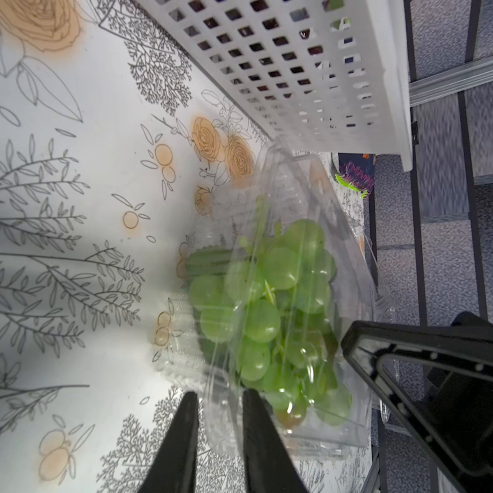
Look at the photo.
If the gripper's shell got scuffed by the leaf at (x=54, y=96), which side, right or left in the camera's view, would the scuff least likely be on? right
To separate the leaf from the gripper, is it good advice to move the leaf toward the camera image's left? yes
